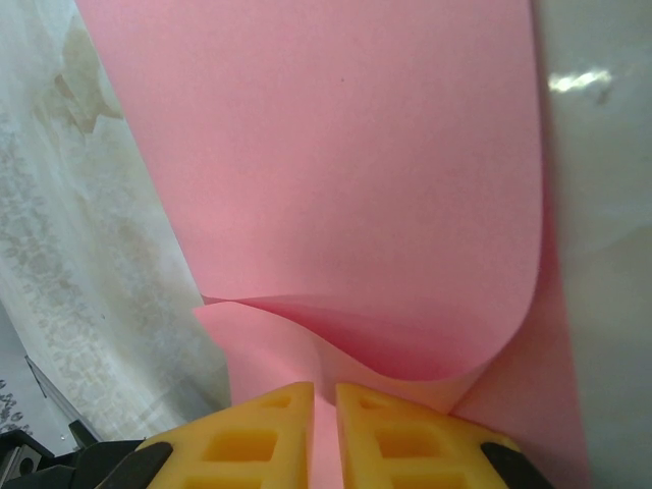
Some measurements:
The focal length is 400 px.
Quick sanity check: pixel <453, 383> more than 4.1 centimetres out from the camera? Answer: Yes.
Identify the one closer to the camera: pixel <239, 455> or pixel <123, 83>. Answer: Pixel <239, 455>.
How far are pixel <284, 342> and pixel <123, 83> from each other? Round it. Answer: 8 centimetres.
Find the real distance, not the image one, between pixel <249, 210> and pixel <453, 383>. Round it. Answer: 5 centimetres.
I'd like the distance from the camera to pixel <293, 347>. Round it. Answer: 9 centimetres.
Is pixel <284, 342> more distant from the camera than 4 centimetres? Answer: Yes.
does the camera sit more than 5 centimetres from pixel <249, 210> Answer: Yes.
